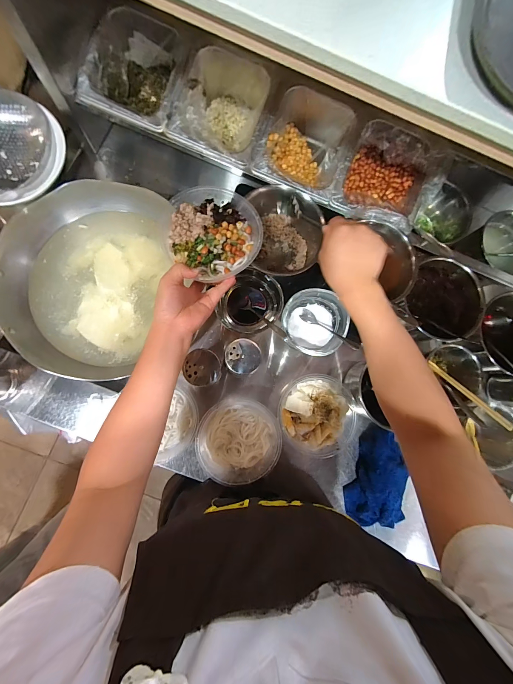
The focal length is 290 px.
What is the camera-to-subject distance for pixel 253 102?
0.57 m

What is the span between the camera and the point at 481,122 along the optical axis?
231 mm

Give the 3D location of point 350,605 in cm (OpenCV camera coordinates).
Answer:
(6.5, 18.2, 19.9)

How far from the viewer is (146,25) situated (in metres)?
0.52

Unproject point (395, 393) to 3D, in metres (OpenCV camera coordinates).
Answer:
(0.164, 0.060, 0.338)

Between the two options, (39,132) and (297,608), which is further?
(39,132)

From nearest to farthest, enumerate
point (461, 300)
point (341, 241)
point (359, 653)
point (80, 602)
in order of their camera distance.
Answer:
point (359, 653)
point (80, 602)
point (341, 241)
point (461, 300)

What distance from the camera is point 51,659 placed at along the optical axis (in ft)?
0.54

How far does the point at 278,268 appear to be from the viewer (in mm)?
578

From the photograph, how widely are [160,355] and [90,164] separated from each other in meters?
0.58

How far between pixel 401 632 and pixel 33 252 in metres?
0.72

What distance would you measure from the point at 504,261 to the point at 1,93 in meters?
1.06

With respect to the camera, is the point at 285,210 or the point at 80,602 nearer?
the point at 80,602

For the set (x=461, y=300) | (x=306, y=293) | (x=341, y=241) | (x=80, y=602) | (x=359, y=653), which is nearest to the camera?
(x=359, y=653)

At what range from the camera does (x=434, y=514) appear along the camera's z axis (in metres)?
0.28

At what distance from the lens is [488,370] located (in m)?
0.63

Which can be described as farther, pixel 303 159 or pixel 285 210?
pixel 303 159

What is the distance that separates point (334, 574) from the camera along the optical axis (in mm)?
217

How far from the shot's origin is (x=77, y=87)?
1.640ft

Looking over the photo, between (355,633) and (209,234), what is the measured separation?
1.428ft

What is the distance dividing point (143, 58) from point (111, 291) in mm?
457

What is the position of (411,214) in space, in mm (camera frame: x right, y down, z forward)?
(285, -235, 528)

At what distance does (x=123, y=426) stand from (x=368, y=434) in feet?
1.48
